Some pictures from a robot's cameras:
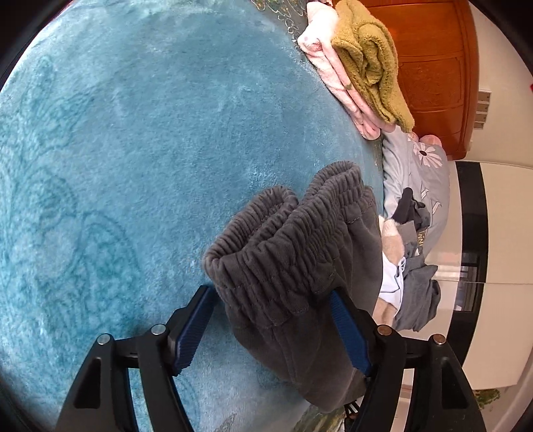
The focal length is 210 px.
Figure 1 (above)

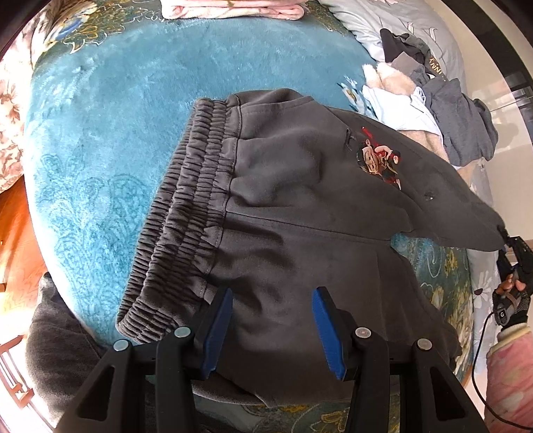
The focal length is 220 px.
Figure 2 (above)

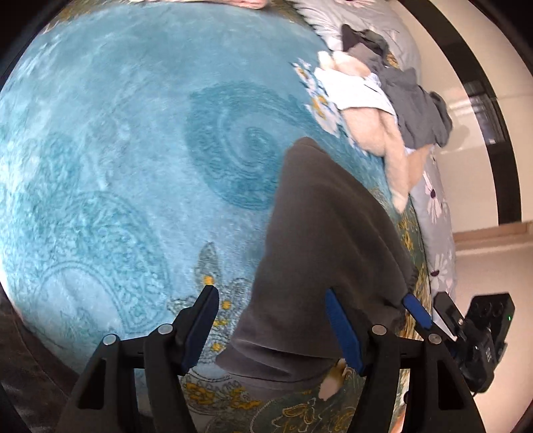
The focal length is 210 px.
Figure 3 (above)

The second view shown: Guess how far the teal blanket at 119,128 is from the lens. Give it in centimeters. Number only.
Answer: 16.3
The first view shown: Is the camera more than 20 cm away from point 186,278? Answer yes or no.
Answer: no
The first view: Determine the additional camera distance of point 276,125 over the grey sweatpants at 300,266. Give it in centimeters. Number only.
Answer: 4.6
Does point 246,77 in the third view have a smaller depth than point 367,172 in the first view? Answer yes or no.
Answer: yes
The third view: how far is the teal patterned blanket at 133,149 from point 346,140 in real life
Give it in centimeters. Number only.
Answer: 32.2
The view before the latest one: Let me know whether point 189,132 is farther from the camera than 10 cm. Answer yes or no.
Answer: yes
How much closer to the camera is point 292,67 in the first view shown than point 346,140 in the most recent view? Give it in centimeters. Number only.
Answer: 14.3
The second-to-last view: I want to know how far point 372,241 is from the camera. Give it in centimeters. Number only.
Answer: 22.1
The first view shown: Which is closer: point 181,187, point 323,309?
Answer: point 181,187
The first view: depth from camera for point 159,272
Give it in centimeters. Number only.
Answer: 9.1
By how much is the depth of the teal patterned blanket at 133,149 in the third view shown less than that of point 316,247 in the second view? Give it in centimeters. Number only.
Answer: 6.8
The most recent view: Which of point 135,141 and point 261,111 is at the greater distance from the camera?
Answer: point 261,111
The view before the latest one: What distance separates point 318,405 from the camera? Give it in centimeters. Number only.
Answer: 18.0
